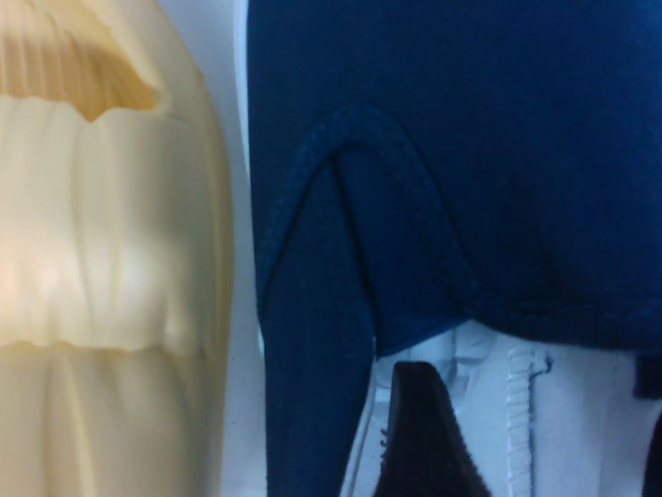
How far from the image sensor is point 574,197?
0.081 metres

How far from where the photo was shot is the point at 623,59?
0.081m

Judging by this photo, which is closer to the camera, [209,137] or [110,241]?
[110,241]

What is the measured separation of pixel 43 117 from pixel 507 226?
8.7cm

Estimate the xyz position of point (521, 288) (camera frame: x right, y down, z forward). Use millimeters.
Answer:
(26, 6, 88)

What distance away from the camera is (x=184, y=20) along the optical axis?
156 millimetres

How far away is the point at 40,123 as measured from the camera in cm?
11.6

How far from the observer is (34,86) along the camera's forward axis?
0.132m

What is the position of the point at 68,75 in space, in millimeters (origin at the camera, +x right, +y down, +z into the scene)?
(-57, -37, 133)

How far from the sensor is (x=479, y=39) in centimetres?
9.2

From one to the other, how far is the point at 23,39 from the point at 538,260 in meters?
0.113

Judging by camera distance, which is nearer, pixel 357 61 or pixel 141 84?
pixel 357 61

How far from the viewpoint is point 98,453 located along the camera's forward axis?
0.110 metres

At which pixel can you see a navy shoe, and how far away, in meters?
(476, 173), 0.093 meters

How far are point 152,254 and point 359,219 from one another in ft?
0.142

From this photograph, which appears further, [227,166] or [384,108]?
[227,166]

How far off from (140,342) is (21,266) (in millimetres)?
26

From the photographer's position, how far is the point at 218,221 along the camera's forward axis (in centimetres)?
14.4
